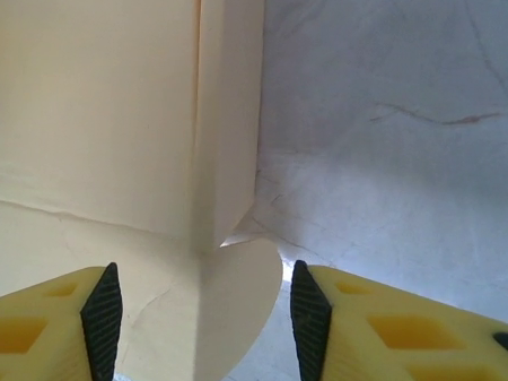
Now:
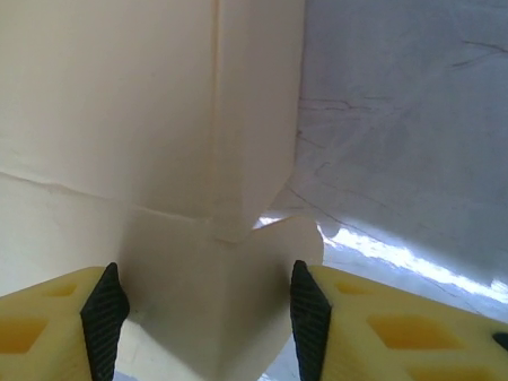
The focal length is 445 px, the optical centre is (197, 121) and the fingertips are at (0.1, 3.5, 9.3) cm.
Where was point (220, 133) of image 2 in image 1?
[196, 170]
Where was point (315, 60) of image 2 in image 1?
[269, 114]
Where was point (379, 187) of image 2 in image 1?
[321, 214]
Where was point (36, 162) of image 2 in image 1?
[48, 194]
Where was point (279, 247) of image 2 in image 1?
[247, 262]
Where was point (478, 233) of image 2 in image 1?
[395, 248]
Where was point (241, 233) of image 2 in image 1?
[214, 250]
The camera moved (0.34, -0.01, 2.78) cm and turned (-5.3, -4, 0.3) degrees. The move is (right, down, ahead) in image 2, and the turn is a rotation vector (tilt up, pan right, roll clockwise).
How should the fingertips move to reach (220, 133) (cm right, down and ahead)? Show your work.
Same point in image 1: (196, 170)
Lens distortion: small
Corrected for the turn = (196, 170) rotated by (5.3, 4, -0.3) degrees = (227, 129)
Disparity in x = 227 - 220 = 7 px, too small to triangulate
Estimated depth ≈ 7.9 cm
Right of the camera = (x - centre x) × depth / focal length = (220 - 197) × 7.9 / 445 = 0.4 cm
Down from the camera = (y - centre y) × depth / focal length = (133 - 121) × 7.9 / 445 = 0.2 cm
Offset = (right, down, depth) - fingertips = (0.4, 0.2, 7.9) - (0.1, 3.5, 9.3) = (0.3, -3.3, -1.4) cm
Between the fingers? no
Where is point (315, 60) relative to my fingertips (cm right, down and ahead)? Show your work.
Same point in image 1: (269, 114)
Lens distortion: small
Corrected for the turn = (269, 114) rotated by (5.3, 4, -0.3) degrees = (302, 72)
Disparity in x = 302 - 315 = -13 px
Pixels from centre = 302 - 197 = 105 px
Depth = (focal length × move right - pixels from centre × move ahead) / disparity = (445 × 0.34 - 105 × 2.78) / (-13) = (151.3 - 291.9) / (-13) = -140.6 / (-13) = 10.8 cm
Right of the camera = (x - centre x) × depth / focal length = (315 - 197) × 10.8 / 445 = 2.9 cm
Down from the camera = (y - centre y) × depth / focal length = (60 - 121) × 10.8 / 445 = -1.5 cm
Offset = (right, down, depth) - fingertips = (2.9, -1.5, 10.8) - (0.1, 3.5, 9.3) = (2.8, -5.0, 1.5) cm
Between the fingers? no
